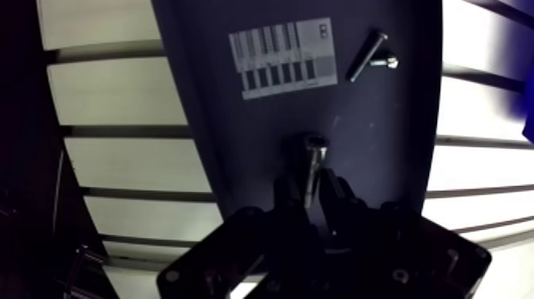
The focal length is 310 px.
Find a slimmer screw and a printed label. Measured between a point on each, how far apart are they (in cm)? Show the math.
Slimmer screw: at (368, 54), depth ≈ 14.2 cm
Printed label: at (283, 58), depth ≈ 14.6 cm
Offset in the image plane ≈ 4.3 cm
Depth offset = 14.6 - 14.2 = 0.4 cm
Straight-line distance = √(offset in the image plane² + depth offset²) = √(4.3² + 0.4²) = 4.3 cm
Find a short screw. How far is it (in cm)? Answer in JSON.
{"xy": [385, 61], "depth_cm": 14.2}
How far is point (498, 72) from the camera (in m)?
0.156
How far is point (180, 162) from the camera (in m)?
0.187
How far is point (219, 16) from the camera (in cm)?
13.4
